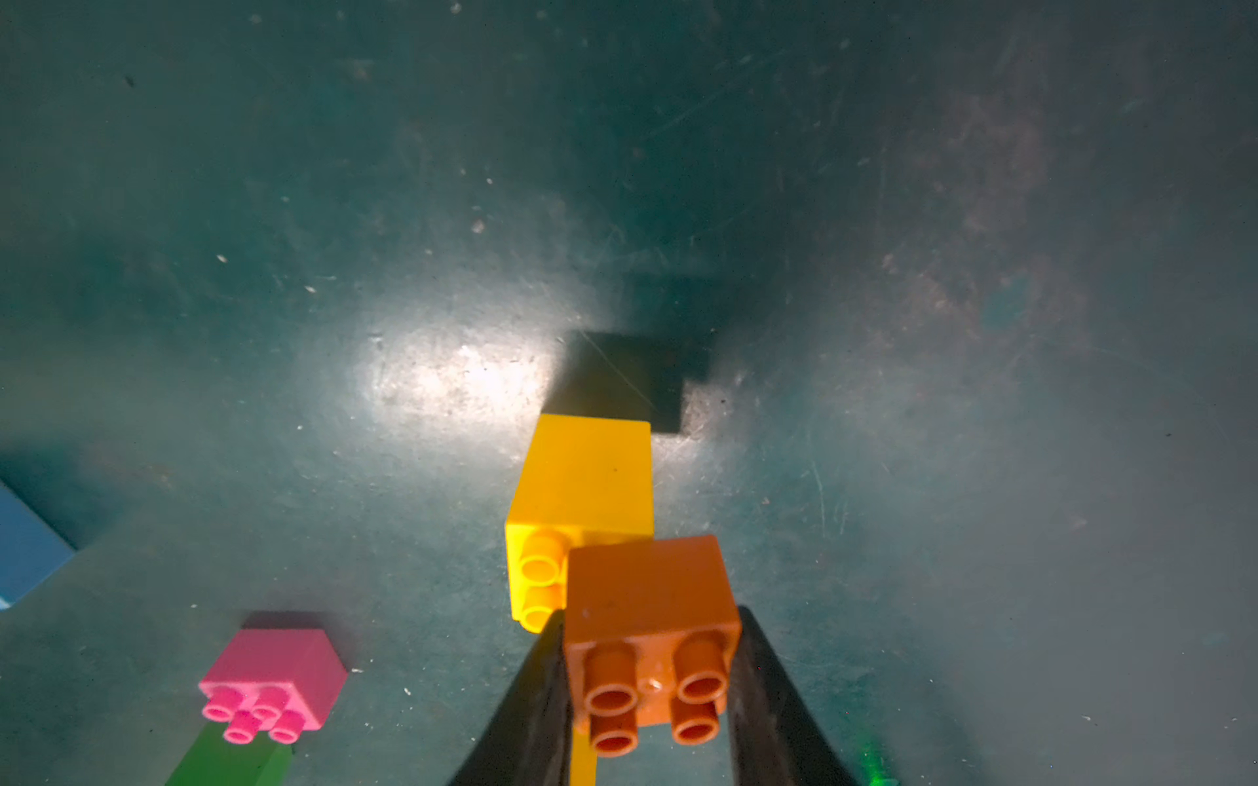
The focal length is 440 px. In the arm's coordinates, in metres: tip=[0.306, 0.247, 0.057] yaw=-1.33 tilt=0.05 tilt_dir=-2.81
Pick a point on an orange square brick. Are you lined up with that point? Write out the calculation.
Orange square brick: pixel (652, 626)
Where the gripper would land: (638, 639)
Gap right in the image: about 0.003 m
Gap up in the image: about 0.024 m
Image right, in the arm's axes = (cos(yaw), sin(yaw)) = (cos(-1.33), sin(-1.33)) = (0.238, -0.971)
Image up, in the arm's axes = (-sin(yaw), cos(yaw)) = (0.971, 0.238)
Move = gap right * image right + gap up * image up = 0.003 * (0.238, -0.971) + 0.024 * (0.971, 0.238) = (0.024, 0.003) m
New position = tip + move = (0.306, 0.247) + (0.024, 0.003) = (0.330, 0.250) m
Length of the move = sqrt(0.024^2 + 0.003^2) = 0.024 m
Lined up (within 0.02 m)? 0.024 >= 0.02, so no
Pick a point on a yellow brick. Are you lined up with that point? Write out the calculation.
Yellow brick: pixel (583, 495)
Where the gripper would land: (638, 639)
Gap right in the image: about -0.012 m
Gap up in the image: about 0.022 m
Image right, in the arm's axes = (cos(yaw), sin(yaw)) = (cos(-1.33), sin(-1.33)) = (0.238, -0.971)
Image up, in the arm's axes = (-sin(yaw), cos(yaw)) = (0.971, 0.238)
Move = gap right * image right + gap up * image up = -0.012 * (0.238, -0.971) + 0.022 * (0.971, 0.238) = (0.019, 0.017) m
New position = tip + move = (0.306, 0.247) + (0.019, 0.017) = (0.325, 0.264) m
Length of the move = sqrt(0.019^2 + 0.017^2) = 0.025 m
Lined up (within 0.02 m)? 0.025 >= 0.02, so no
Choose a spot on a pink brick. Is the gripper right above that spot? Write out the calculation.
Pink brick: pixel (272, 683)
Where the gripper would land: (638, 639)
Gap right in the image: about -0.128 m
Gap up in the image: about -0.070 m
Image right, in the arm's axes = (cos(yaw), sin(yaw)) = (cos(-1.33), sin(-1.33)) = (0.238, -0.971)
Image up, in the arm's axes = (-sin(yaw), cos(yaw)) = (0.971, 0.238)
Move = gap right * image right + gap up * image up = -0.128 * (0.238, -0.971) + (-0.070) * (0.971, 0.238) = (-0.098, 0.108) m
New position = tip + move = (0.306, 0.247) + (-0.098, 0.108) = (0.208, 0.355) m
Length of the move = sqrt((-0.098)^2 + 0.108^2) = 0.146 m
Lined up (within 0.02 m)? 0.146 >= 0.02, so no
